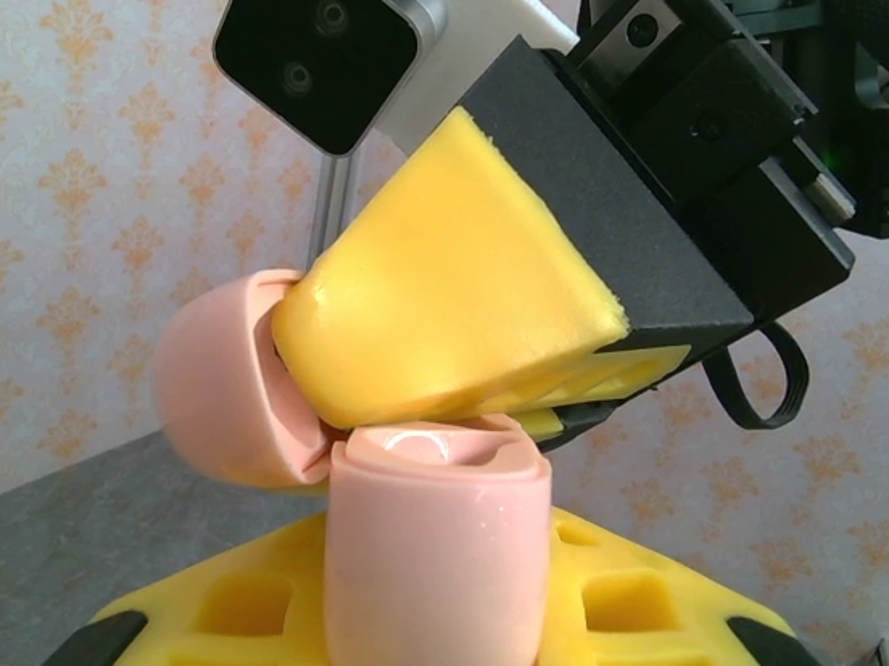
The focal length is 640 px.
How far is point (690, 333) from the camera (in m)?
0.083
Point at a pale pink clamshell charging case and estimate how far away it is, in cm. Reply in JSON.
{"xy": [437, 538], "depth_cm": 5.1}
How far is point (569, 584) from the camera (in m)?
0.065
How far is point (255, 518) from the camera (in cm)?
60.8
